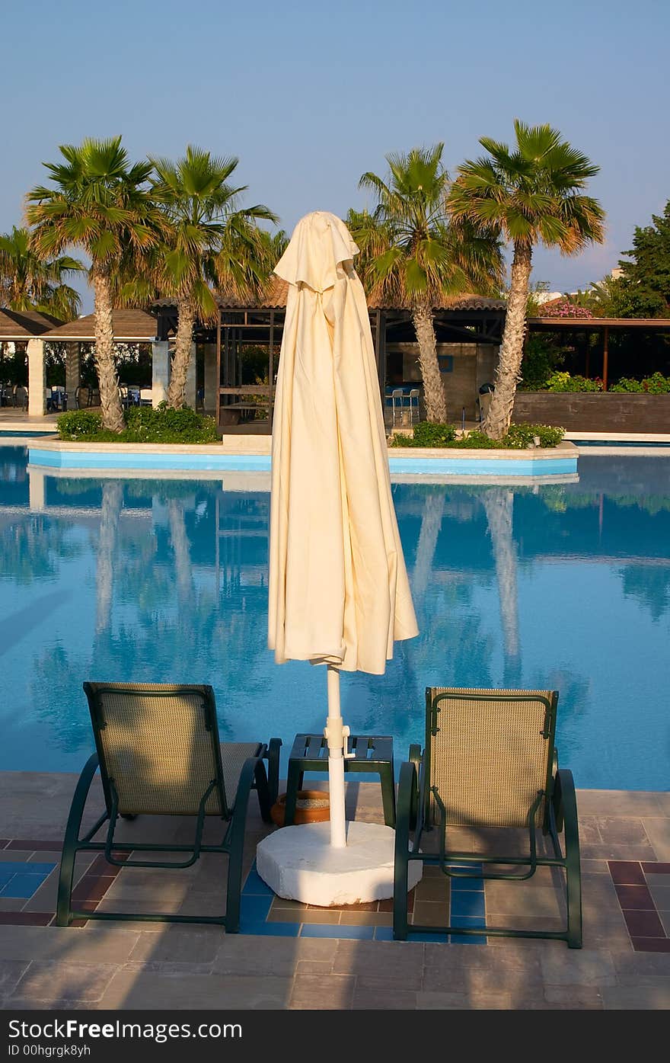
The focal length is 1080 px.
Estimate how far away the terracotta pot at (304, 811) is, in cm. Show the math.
Edge pixels: (270, 811), (329, 804)
Actual span ~ 25.9 cm
Span in pixels = sqrt((329 - 270)**2 + (811 - 804)**2) = 59 px
Depth = focal length * actual span / span in pixels = 1080 * 25.9 / 59 = 474.1 cm
